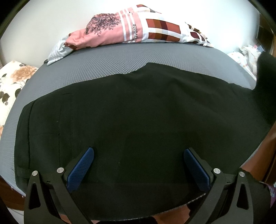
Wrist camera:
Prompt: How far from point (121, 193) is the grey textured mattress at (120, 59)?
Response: Approx. 0.305 m

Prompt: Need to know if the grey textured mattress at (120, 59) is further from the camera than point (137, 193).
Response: Yes

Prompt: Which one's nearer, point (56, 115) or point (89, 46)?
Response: Point (56, 115)

